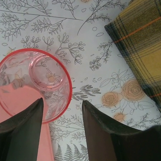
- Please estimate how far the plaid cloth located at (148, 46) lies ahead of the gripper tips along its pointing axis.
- 6.5 cm.
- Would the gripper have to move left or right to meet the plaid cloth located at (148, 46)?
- I'd say right.
